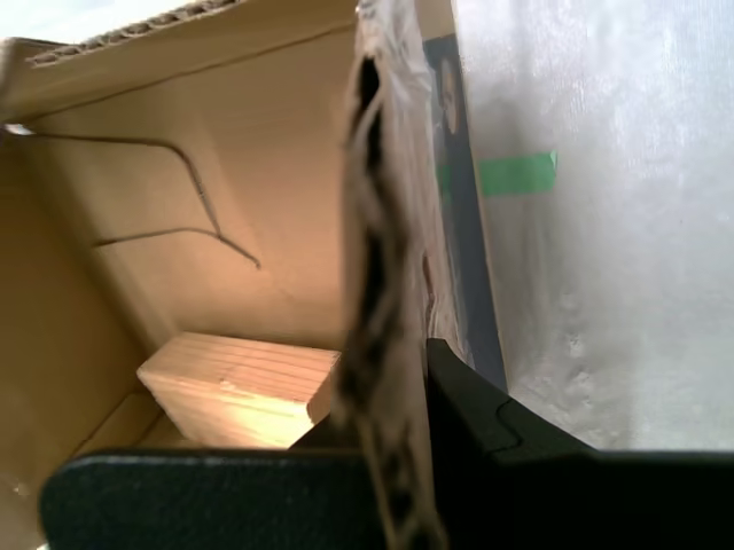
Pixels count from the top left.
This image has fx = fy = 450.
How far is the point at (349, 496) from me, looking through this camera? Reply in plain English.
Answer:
The point at (349, 496) appears at a camera distance of 4 cm.
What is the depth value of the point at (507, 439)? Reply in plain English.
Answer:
The camera sees the point at (507, 439) at a depth of 6 cm.
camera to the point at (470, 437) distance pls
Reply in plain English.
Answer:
In camera coordinates, the point at (470, 437) has a depth of 6 cm.
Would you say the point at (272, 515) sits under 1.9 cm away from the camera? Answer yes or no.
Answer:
No
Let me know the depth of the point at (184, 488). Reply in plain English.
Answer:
In camera coordinates, the point at (184, 488) has a depth of 4 cm.
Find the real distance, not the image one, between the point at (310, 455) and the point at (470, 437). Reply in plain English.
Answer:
The actual distance between the point at (310, 455) and the point at (470, 437) is close to 3 cm.
